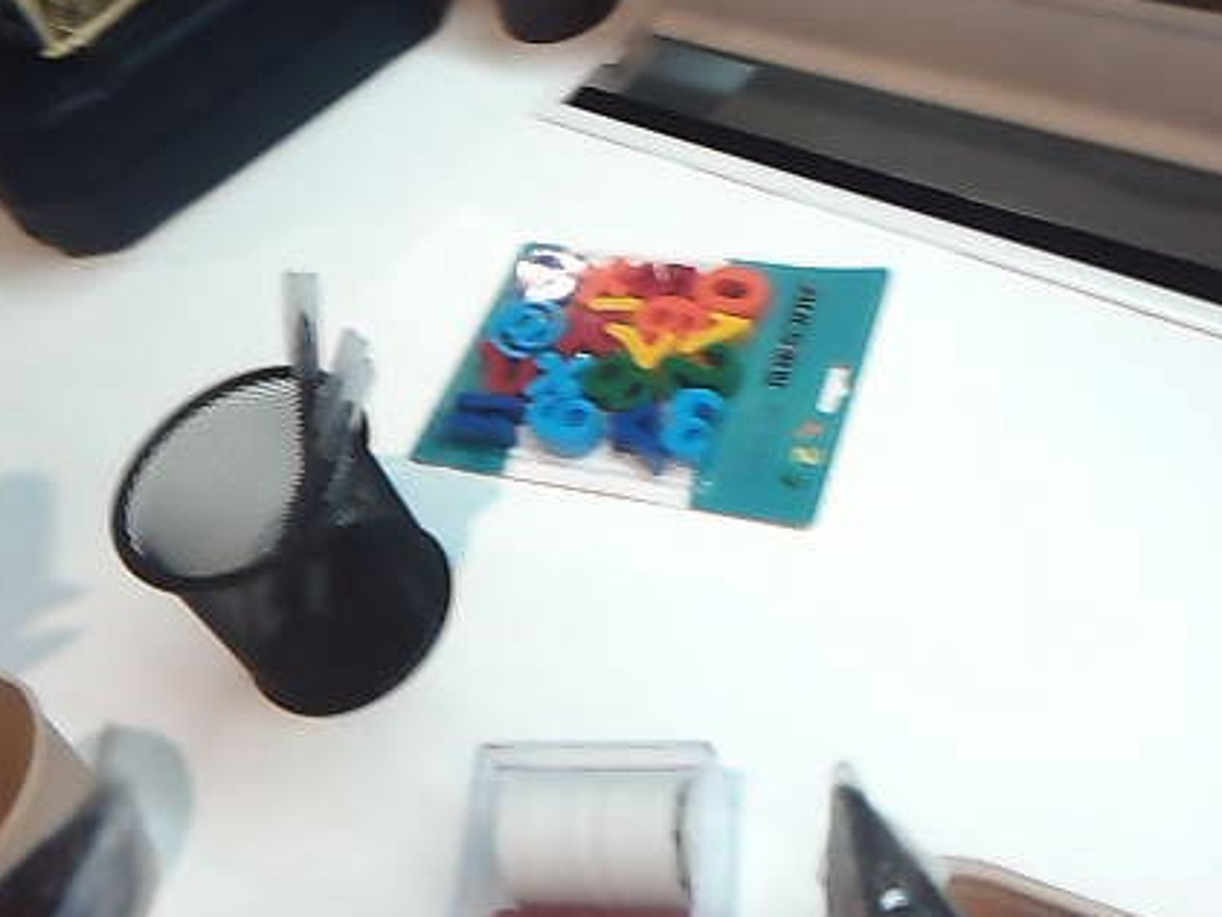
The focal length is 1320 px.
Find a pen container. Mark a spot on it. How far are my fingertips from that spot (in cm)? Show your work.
Where the fingertips would meet: pixel (476, 805), depth ~ 9.6 cm
Pen container: pixel (280, 561), depth ~ 41.4 cm
Ahead = object depth - fingertip depth = 41.4 - 9.6 = 31.8 cm
Right of the fingertips ~ -9.1 cm
Down from the fingertips ~ 4.7 cm
Distance = sqrt(ahead**2 + right**2 + down**2) = sqrt(31.8**2 + (-9.1)**2 + 4.7**2) = 33.4 cm
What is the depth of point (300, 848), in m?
0.45
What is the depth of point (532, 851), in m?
0.39
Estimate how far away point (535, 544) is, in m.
0.51
